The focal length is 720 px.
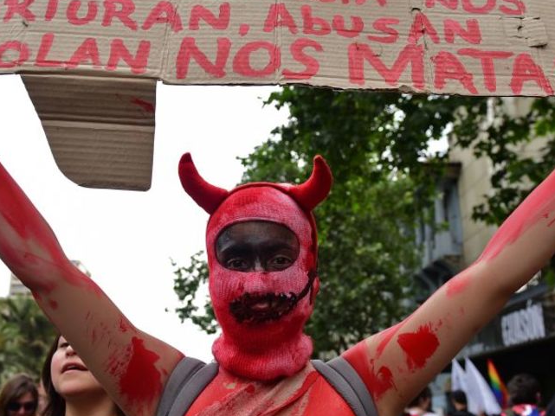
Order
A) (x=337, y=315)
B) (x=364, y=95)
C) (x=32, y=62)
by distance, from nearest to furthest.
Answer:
1. (x=32, y=62)
2. (x=364, y=95)
3. (x=337, y=315)

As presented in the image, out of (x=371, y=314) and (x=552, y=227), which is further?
(x=371, y=314)

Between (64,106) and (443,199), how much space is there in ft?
75.3

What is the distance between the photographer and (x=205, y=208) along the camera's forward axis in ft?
6.97

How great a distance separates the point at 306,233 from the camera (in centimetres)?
201

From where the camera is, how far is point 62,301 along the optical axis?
179 cm

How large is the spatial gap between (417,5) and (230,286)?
2.89 feet

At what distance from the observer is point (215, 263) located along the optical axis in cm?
195

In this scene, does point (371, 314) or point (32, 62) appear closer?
point (32, 62)

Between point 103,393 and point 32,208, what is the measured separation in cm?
113

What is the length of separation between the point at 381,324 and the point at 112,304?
65.1 ft

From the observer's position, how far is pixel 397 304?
21327 millimetres

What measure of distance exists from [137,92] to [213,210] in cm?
49

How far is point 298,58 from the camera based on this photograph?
174 centimetres

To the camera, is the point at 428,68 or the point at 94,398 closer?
the point at 428,68

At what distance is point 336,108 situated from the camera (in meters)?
8.46

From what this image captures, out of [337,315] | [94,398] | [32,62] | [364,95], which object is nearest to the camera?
[32,62]

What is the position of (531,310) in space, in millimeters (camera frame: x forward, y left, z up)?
(14517, -5116, -2081)

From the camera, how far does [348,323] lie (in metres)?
20.1

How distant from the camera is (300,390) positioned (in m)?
1.84

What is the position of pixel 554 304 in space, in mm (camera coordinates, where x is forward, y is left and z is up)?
(13255, -5100, -1787)

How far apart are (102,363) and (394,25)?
115 cm

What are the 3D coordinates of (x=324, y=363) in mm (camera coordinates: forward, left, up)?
(1962, -128, -427)
